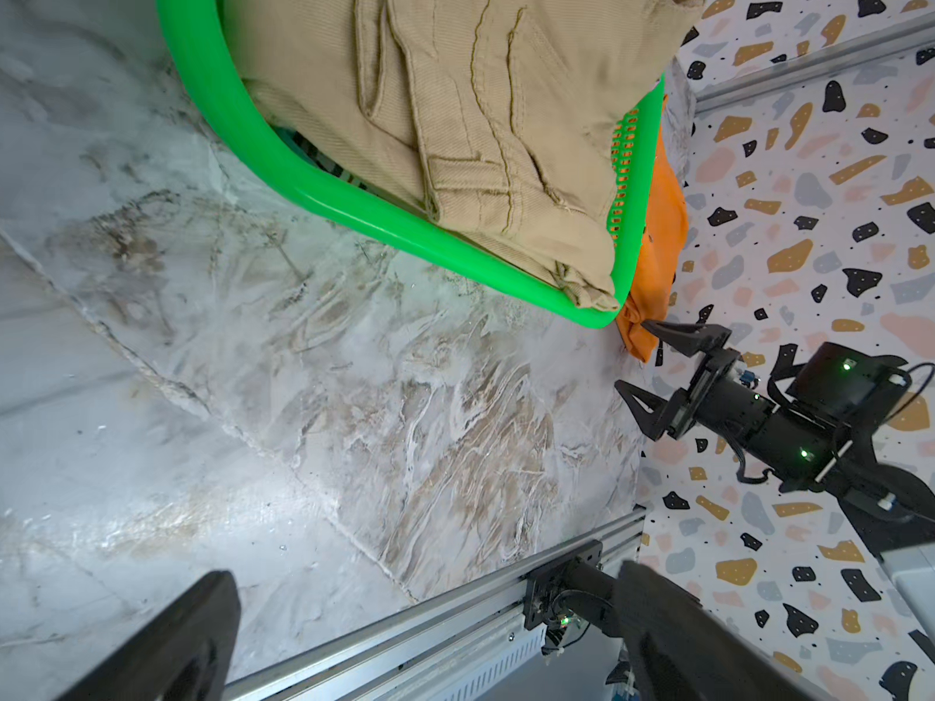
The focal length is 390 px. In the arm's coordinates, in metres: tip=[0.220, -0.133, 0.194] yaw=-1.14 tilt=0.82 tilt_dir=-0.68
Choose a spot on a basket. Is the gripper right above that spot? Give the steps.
Basket: pixel (311, 188)
Going straight down, the gripper lands at: (211, 417)
Offset right in the picture ≈ 0.016 m
Offset up in the picture ≈ 0.103 m
Picture right, in the arm's axes = (cos(yaw), sin(yaw)) = (cos(-1.14), sin(-1.14)) = (0.418, -0.909)
Picture up, in the arm's axes = (-sin(yaw), cos(yaw)) = (0.909, 0.418)
Move = offset right · picture right + offset up · picture up = 0.016 · (0.418, -0.909) + 0.103 · (0.909, 0.418) = (0.100, 0.029) m
Goal = tip + move = (0.220, -0.133) + (0.100, 0.029) = (0.320, -0.104) m
Distance to move = √(0.100² + 0.029²) = 0.104 m
Lined up (within 0.02 m)? 0.104 ≥ 0.02, so no
